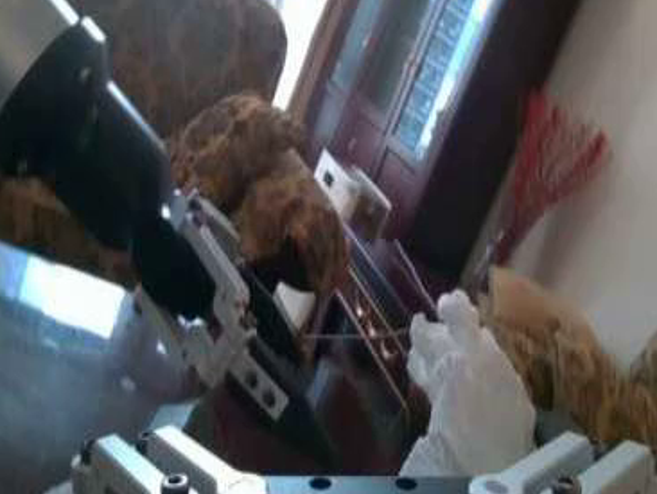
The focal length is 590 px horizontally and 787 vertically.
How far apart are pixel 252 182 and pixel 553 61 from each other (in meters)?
1.856

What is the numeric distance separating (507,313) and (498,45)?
1.133 m

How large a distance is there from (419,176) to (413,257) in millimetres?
295

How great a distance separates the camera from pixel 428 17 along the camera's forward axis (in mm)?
3121

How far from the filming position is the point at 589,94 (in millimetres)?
2669

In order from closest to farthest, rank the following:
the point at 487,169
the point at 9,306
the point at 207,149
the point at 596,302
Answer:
the point at 9,306, the point at 207,149, the point at 596,302, the point at 487,169

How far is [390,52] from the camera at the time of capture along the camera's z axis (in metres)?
3.543

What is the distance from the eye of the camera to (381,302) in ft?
7.101

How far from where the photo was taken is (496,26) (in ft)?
8.759

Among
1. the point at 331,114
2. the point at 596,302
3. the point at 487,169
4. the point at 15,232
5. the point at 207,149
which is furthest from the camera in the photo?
the point at 331,114

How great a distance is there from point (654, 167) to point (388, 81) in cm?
154.1

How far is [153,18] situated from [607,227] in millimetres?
1887

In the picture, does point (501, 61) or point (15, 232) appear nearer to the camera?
point (15, 232)

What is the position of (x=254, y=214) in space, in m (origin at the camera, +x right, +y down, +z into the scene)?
(-0.206, -0.069, 1.610)

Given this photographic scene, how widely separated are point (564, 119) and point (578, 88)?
0.773ft

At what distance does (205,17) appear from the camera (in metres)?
1.952

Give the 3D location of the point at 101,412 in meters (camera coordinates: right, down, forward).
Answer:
(-0.305, 0.166, 0.783)

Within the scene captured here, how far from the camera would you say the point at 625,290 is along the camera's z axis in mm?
2302

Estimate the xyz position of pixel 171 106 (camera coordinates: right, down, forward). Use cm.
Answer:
(-52.9, -35.5, 194.8)

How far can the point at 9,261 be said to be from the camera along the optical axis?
92.2 centimetres

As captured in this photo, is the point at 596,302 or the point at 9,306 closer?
the point at 9,306

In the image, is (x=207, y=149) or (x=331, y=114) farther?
(x=331, y=114)

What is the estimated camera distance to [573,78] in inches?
109.08
